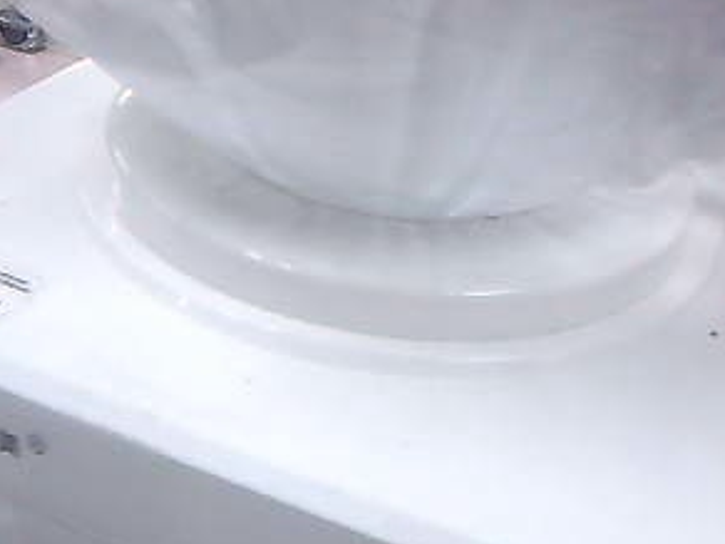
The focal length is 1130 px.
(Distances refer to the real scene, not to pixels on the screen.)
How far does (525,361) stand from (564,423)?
26mm

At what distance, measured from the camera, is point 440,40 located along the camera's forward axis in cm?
25.0

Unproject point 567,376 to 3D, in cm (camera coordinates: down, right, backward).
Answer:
(2.9, 5.7, -31.5)

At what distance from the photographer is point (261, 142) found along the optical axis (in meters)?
0.293

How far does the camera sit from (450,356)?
31.5 cm

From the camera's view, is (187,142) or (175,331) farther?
(187,142)

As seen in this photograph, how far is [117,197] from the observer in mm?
354

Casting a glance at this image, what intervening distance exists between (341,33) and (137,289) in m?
0.114

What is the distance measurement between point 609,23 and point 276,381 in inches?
4.75

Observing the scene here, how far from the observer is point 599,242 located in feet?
1.114

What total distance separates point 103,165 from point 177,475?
136mm

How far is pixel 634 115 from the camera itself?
275 millimetres

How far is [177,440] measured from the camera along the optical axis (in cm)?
27.9

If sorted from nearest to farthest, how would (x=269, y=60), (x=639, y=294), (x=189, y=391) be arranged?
(x=269, y=60) < (x=189, y=391) < (x=639, y=294)

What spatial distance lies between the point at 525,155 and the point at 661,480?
0.088 metres

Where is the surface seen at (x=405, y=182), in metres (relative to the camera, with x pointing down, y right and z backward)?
(-0.023, 0.011, -0.297)

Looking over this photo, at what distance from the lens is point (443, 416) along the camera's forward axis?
11.62 inches

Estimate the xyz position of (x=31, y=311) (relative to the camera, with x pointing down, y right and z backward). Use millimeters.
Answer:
(11, -93, -311)

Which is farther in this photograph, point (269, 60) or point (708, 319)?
point (708, 319)

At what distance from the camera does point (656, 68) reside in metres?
0.264

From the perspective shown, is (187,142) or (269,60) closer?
(269,60)

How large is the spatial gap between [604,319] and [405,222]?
6.4 cm

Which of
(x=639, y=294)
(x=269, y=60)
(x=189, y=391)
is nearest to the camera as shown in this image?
(x=269, y=60)
